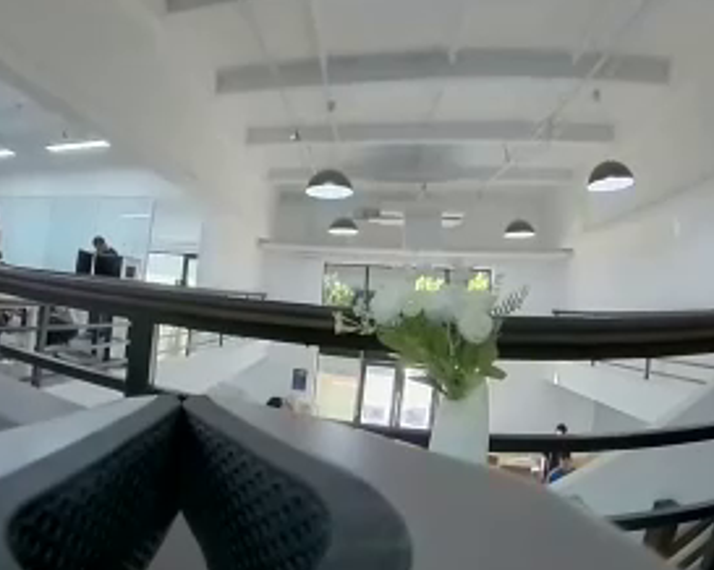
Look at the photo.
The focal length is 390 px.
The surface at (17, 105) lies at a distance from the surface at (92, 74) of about 4.1m.
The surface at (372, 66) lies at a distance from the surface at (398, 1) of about 1.0m.
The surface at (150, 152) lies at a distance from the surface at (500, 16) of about 3.7m.
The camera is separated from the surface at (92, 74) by 2.2m.
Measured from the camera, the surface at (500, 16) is 3.6m away.
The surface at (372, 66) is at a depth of 4.2m.
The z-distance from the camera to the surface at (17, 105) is 4.2m.
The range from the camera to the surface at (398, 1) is 3.3m.
